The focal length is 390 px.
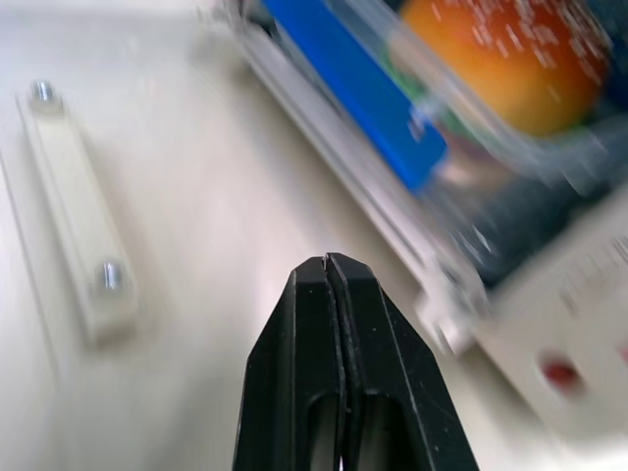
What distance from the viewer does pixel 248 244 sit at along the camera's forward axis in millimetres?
183

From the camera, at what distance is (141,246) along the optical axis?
0.165 m

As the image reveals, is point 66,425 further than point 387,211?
No

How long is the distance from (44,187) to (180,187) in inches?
2.25

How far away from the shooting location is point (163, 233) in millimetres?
173

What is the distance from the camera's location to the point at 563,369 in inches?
5.32

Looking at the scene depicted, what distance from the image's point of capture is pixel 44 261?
15.0cm

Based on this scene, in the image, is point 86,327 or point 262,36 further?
point 262,36

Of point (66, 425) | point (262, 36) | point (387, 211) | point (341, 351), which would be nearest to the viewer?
point (341, 351)

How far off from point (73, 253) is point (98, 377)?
0.050 metres

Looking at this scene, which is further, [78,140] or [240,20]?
[240,20]

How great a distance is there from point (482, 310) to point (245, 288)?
9.9cm

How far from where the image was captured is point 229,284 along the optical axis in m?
0.167

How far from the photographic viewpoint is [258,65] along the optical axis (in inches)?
9.40

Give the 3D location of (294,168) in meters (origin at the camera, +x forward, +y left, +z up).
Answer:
(0.222, 0.008, 0.038)

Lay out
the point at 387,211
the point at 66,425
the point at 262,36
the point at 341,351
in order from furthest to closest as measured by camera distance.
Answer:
the point at 262,36, the point at 387,211, the point at 66,425, the point at 341,351

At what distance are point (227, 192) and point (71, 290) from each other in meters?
0.085

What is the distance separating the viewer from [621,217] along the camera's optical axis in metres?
0.116

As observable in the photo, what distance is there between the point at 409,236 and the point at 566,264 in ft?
0.197

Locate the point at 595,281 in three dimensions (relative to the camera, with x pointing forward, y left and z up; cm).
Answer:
(12.1, -9.1, -1.5)

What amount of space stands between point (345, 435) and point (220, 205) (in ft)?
0.494

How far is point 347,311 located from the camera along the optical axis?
0.224 ft

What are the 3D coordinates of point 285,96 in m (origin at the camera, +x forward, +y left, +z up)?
(0.227, 0.014, 0.081)
